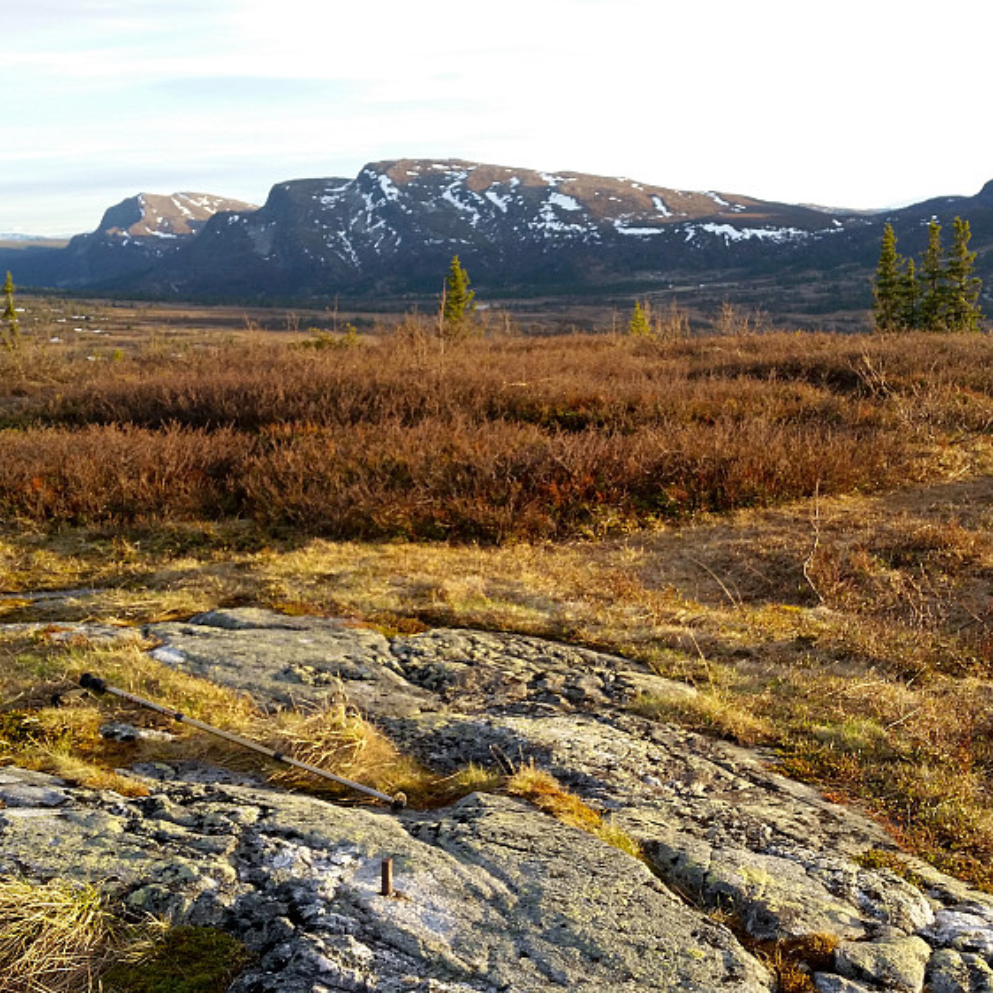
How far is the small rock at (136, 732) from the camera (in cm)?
414.1
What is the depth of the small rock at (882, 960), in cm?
293.2
